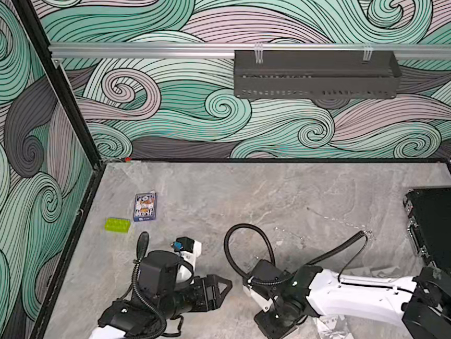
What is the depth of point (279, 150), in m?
1.263
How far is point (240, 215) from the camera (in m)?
1.103
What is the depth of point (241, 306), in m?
0.919
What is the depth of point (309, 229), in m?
1.071
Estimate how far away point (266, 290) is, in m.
0.712
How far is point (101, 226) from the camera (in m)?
1.060
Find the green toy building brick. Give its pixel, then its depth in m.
(120, 226), 1.055 m
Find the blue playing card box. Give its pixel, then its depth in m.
(145, 203), 1.104 m
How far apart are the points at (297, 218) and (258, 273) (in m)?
0.411
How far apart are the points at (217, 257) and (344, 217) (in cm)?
38.0
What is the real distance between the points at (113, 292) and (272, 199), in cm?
50.0
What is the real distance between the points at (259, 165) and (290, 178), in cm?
11.0
